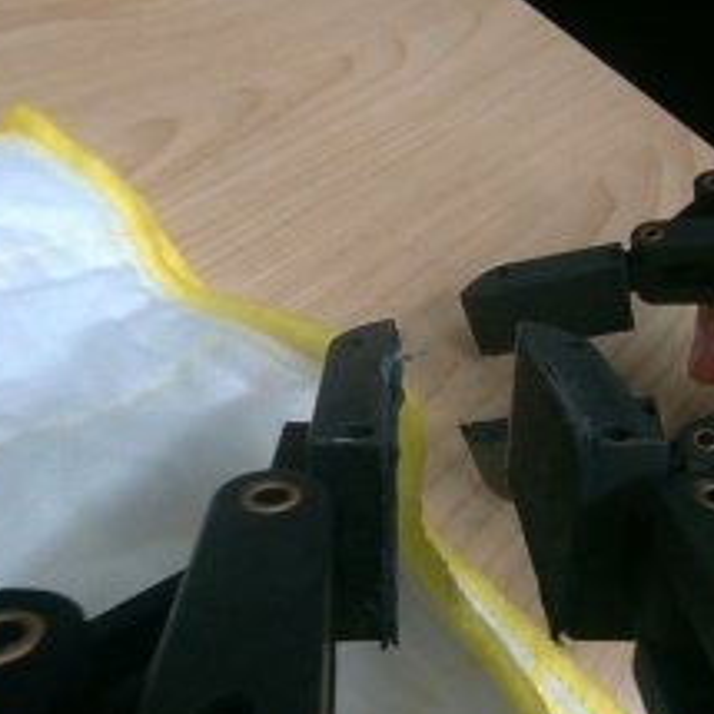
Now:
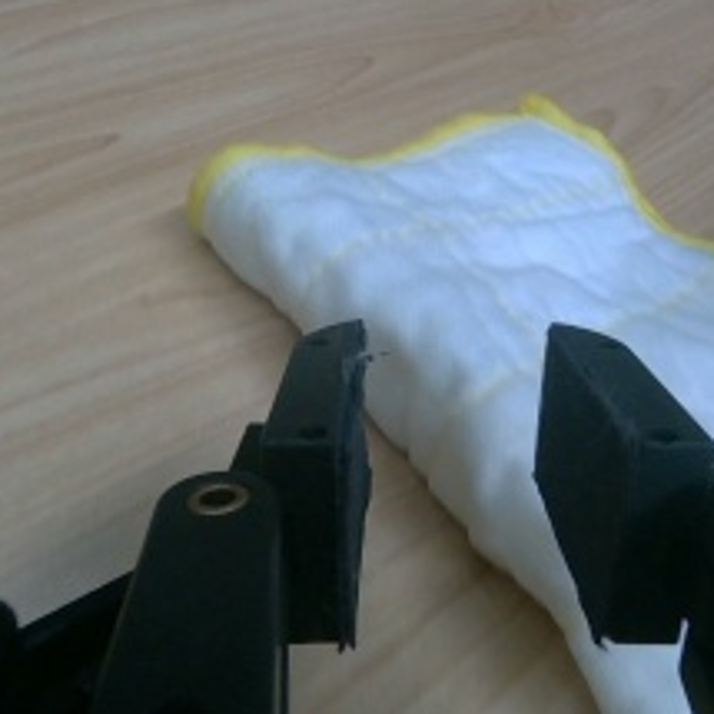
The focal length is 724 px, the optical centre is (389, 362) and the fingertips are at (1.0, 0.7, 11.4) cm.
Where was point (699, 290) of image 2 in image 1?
[174, 381]
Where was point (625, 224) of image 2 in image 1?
[100, 295]
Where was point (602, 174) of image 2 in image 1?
[90, 221]
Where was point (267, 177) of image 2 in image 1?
out of view
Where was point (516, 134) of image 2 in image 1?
out of view
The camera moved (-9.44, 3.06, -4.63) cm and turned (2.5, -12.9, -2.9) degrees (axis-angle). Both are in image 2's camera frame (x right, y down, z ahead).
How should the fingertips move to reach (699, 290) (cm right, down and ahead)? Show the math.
Match in image 1: (174, 381)
Lens distortion: small
Without the rotation = (174, 381) rotated by (-2.5, 12.9, 2.9) degrees = (341, 405)
Shift in x = 341 − 699 = -358 px
Pixels from centre = 341 − 389 = -48 px
Depth = (focal length × move right − pixels from centre × move ahead) / shift = (724 × (-9.44) − (-48) × (-4.63)) / (-358) = (-6834.56 − 222.24) / (-358) = -7056.8 / (-358) = 19.7 cm
Right of the camera = (x − centre x) × depth / focal length = (699 − 389) × 19.7 / 724 = 8.4 cm
Down from the camera = (y − centre y) × depth / focal length = (290 − 362) × 19.7 / 724 = -2.0 cm
From the fingertips = (right, down, depth) − fingertips = (8.4, -2.0, 19.7) − (1.0, 0.7, 11.4) = (7.4, -2.7, 8.3) cm
Would the fingertips close on that exact spot? no
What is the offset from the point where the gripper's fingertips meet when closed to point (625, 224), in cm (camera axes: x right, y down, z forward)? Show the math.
Match in image 1: (100, 295)
Lens distortion: small
Without the rotation = (100, 295) rotated by (-2.5, 12.9, 2.9) degrees = (279, 320)
Shift in x = 279 − 625 = -346 px
Pixels from centre = 279 − 389 = -110 px
Depth = (focal length × move right − pixels from centre × move ahead) / shift = (724 × (-9.44) − (-110) × (-4.63)) / (-346) = (-6834.56 − 509.3) / (-346) = -7343.86 / (-346) = 21.2 cm
Right of the camera = (x − centre x) × depth / focal length = (625 − 389) × 21.2 / 724 = 6.9 cm
Down from the camera = (y − centre y) × depth / focal length = (224 − 362) × 21.2 / 724 = -4.0 cm
From the fingertips = (right, down, depth) − fingertips = (6.9, -4.0, 21.2) − (1.0, 0.7, 11.4) = (5.9, -4.7, 9.8) cm
Would the fingertips close on that exact spot? no
